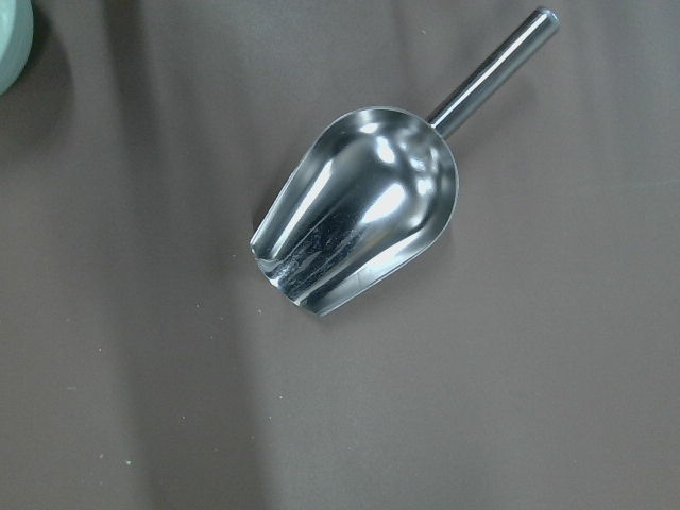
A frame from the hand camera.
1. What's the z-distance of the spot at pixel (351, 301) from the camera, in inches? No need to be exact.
Depth: 14 in.
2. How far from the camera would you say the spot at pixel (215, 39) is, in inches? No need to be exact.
Roughly 13 in.
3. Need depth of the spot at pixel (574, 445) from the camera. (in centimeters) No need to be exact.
35 cm, roughly.
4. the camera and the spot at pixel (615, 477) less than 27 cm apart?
No
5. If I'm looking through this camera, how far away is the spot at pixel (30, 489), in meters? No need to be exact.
About 0.35 m from the camera.
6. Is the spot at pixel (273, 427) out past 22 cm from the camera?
Yes
